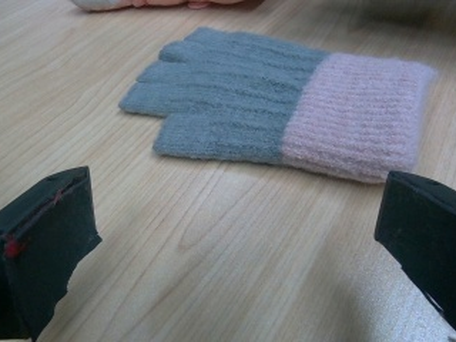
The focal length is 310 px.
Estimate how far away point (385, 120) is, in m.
0.132
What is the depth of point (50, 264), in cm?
7.3
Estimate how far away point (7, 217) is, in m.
0.067
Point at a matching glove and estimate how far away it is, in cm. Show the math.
Pixel: (262, 100)
Edges: (134, 84), (419, 123)
Apparent size = √((419 - 134)² + (123 - 84)²) = 288 px
Actual size ≈ 15.7 cm
Distance from the camera = focal length · actual size / apparent size = 310 · 15.7 / 288 = 16.9 cm
